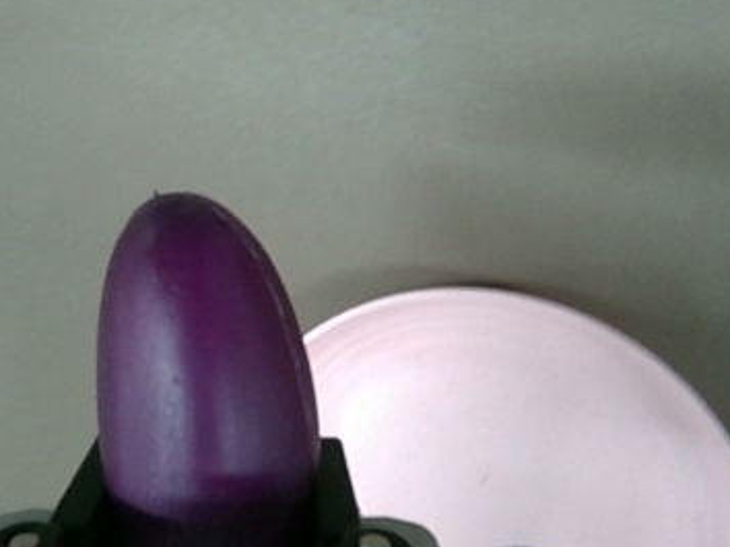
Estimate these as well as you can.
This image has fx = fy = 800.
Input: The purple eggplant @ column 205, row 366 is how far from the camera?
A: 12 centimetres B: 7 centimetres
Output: A
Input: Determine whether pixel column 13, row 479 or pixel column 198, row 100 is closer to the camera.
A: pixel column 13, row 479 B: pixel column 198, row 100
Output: B
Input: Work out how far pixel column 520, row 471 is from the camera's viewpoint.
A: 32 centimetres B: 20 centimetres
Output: A
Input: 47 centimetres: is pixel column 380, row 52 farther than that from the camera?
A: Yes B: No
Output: B
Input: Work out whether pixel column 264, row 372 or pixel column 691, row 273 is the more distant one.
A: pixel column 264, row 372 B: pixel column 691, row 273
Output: B
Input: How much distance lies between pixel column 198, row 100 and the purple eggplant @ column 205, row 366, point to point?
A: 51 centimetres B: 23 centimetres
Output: B
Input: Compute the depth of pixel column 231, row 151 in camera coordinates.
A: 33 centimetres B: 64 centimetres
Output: A
